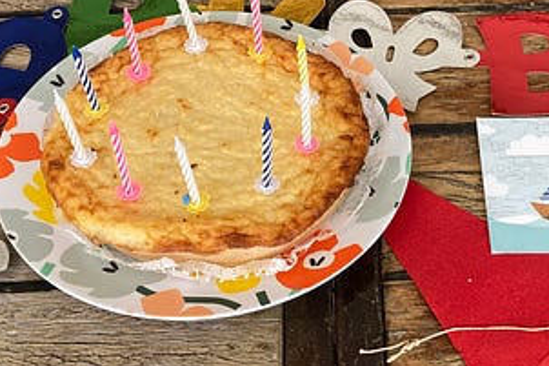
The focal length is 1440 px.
(1) Width across the floral patterned plate located at x=182, y=288, please. Answer in a sentence.
Solution: The breadth of the floral patterned plate located at x=182, y=288 is about 24.0 cm.
(2) Let's figure out how wide the birthday cake is. Answer in a sentence.
Solution: The width across the birthday cake works out to 19.4 cm.
(3) Measure the birthday cake located at x=213, y=146 to the floral patterned plate located at x=182, y=288, straight line. Answer in a sentence.
Solution: distance from the birthday cake located at x=213, y=146 to the floral patterned plate located at x=182, y=288 is roughly 9.8 cm
